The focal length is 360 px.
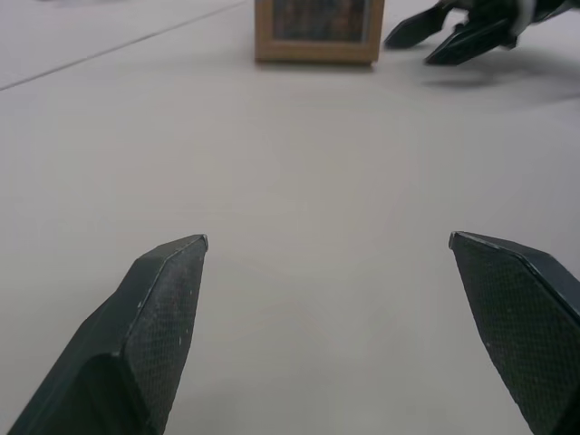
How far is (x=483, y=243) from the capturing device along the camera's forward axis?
0.087 m

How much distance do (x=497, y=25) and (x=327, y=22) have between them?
0.448 ft

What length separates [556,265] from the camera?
70mm

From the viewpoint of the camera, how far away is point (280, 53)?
30.5cm

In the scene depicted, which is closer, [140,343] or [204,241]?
[140,343]

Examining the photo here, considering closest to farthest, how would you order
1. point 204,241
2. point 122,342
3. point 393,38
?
point 122,342
point 204,241
point 393,38

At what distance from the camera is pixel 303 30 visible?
0.303 meters

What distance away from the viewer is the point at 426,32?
34.2 centimetres

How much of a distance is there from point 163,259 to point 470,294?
0.075 meters

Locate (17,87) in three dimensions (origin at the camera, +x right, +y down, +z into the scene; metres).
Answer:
(-0.200, -0.097, 0.259)

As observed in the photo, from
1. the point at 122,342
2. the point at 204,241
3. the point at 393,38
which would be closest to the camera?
the point at 122,342

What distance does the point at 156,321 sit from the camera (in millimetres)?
66

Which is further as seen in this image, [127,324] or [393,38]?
[393,38]

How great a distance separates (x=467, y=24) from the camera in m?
0.302

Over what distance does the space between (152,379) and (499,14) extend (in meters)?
0.351

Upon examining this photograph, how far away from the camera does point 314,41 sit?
0.307 meters

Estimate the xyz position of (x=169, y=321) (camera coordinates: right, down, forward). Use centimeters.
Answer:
(-2.4, 2.1, 7.1)

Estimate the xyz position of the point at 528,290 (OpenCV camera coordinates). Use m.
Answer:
(0.047, 0.014, 0.069)

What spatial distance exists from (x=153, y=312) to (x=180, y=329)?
1.4cm

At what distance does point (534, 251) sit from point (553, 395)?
0.028 metres

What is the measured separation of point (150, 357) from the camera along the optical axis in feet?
0.206

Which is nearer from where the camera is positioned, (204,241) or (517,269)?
(517,269)

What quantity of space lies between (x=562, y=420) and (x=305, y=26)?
314 mm
